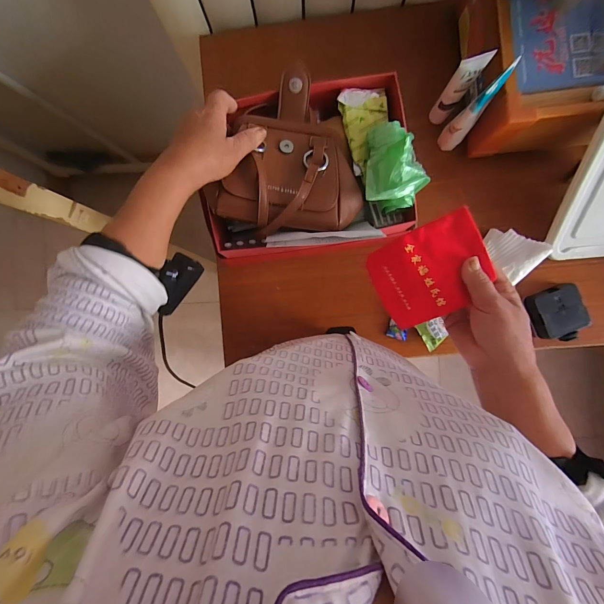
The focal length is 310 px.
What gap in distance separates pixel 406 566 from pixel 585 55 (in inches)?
24.44

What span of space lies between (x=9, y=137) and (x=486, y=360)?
4.757 ft

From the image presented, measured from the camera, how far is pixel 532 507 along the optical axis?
19.1 centimetres

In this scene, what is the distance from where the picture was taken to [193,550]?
146 millimetres

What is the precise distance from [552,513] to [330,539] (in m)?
0.15

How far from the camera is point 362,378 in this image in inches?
10.77

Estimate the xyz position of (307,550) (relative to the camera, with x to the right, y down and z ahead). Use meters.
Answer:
(0.002, 0.116, 0.145)

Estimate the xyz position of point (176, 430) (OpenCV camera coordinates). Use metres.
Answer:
(-0.084, 0.085, 0.203)

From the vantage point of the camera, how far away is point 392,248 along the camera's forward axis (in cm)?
35.6

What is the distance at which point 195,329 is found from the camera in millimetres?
1239

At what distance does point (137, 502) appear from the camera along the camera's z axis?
16.3 centimetres

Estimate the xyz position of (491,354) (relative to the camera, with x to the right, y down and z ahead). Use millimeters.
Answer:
(193, 54, 329)

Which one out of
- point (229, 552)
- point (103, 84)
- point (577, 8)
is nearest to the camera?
point (229, 552)

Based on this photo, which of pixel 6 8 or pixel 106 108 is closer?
pixel 6 8

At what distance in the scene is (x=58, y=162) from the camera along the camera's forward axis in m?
1.15

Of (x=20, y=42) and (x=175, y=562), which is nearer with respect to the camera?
(x=175, y=562)

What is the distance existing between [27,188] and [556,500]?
64.0 centimetres

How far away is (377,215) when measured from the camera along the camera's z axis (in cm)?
45.3

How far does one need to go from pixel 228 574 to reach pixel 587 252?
25.55 inches

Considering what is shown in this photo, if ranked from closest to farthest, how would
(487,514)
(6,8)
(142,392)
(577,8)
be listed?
(487,514) → (142,392) → (577,8) → (6,8)

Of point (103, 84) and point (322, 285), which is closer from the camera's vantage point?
point (322, 285)

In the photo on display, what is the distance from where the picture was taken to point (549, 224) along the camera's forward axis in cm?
50.2

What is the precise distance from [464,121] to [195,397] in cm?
50.3
